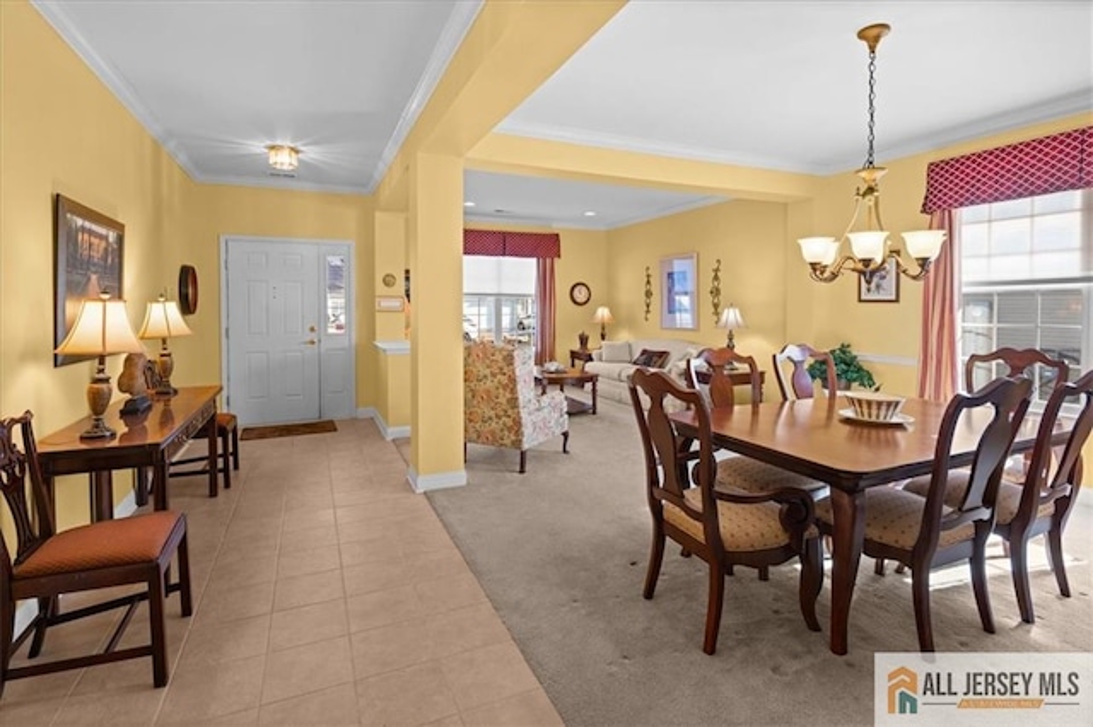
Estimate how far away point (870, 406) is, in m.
2.666
